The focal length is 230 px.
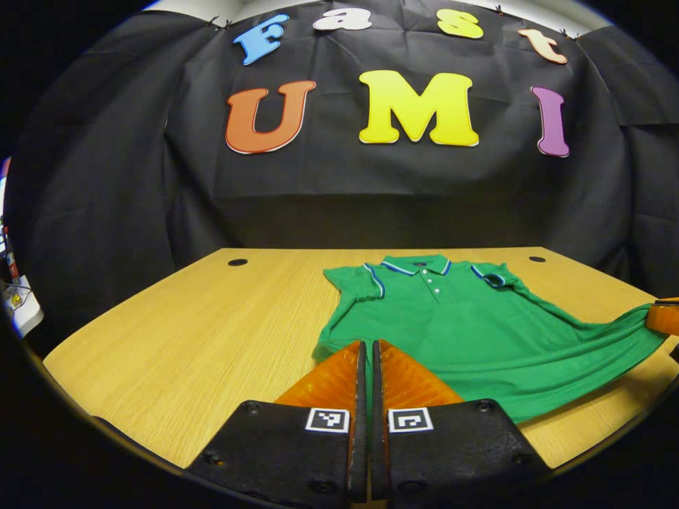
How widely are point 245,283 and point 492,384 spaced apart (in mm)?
451

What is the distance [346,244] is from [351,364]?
0.570 m

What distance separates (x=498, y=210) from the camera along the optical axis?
56.1 centimetres

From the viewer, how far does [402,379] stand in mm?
93

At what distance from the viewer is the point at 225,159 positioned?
0.623m

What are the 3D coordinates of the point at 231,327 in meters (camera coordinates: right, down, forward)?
(-0.160, 0.118, 0.288)

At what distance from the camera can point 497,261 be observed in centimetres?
48.2

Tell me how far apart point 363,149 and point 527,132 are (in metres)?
0.566

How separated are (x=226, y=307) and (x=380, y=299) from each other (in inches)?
10.24

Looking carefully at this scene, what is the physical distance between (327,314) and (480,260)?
1.394 ft

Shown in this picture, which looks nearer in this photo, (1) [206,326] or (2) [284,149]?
(1) [206,326]

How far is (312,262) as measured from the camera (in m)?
0.553

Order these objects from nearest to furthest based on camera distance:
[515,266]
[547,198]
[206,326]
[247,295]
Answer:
1. [206,326]
2. [247,295]
3. [515,266]
4. [547,198]

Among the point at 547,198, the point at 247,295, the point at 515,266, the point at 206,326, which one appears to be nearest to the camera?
the point at 206,326

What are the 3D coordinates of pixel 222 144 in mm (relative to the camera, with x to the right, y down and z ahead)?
(-411, -417, 612)

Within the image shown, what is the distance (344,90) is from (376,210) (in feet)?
1.506

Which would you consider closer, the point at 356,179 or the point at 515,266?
the point at 515,266

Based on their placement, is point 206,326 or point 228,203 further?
point 228,203

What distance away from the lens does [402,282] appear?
1.328ft

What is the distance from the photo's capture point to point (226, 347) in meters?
0.245

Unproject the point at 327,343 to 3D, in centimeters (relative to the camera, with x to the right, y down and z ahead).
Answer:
(-1.7, 11.5, 24.1)

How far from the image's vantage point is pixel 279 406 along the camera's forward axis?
0.220 ft

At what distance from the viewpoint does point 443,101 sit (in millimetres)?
482
